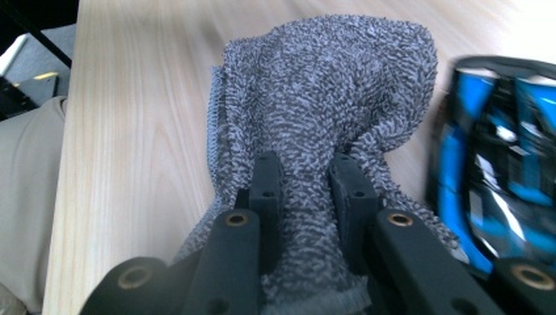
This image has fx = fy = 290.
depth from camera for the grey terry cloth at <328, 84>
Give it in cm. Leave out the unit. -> 10.5
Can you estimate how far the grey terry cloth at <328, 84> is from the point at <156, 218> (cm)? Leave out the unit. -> 13.1
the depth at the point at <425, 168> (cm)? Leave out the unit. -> 16.9
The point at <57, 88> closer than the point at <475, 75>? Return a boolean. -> false
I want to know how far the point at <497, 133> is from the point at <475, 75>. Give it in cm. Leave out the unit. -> 4.2
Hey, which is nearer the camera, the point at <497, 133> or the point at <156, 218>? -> point at <497, 133>
